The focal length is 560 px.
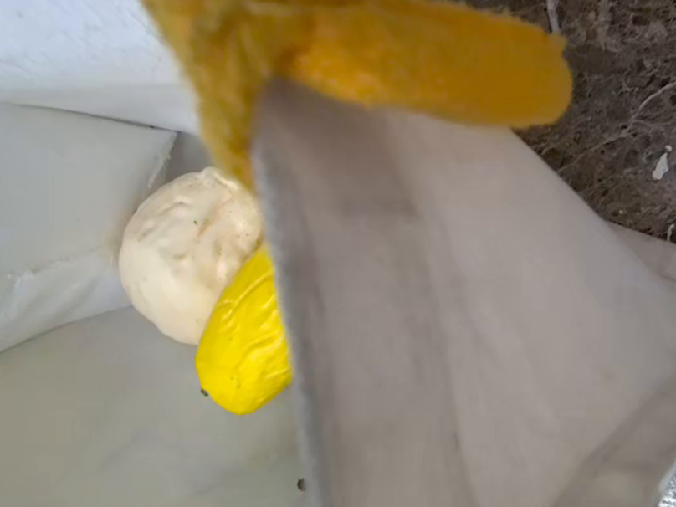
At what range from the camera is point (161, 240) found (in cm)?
27.9

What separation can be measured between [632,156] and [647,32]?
0.053 m

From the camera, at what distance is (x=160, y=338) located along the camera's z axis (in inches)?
12.45

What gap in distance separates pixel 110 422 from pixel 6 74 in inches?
5.84

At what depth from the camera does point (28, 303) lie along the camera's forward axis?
277mm

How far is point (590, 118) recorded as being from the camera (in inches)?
9.77

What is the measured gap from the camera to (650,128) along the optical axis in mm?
235

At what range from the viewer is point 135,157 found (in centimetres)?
31.9

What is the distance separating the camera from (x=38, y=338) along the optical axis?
11.84 inches

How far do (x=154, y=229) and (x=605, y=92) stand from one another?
0.211 m

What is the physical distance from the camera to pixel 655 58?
0.765 feet

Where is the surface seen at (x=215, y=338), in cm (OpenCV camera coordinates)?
(-4.7, 3.4, 25.9)

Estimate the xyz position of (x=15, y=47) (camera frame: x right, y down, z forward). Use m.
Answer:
(-0.075, -0.047, 0.172)

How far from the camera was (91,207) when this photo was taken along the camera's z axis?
0.296 meters

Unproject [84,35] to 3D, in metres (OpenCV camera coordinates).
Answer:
(-0.059, -0.050, 0.170)
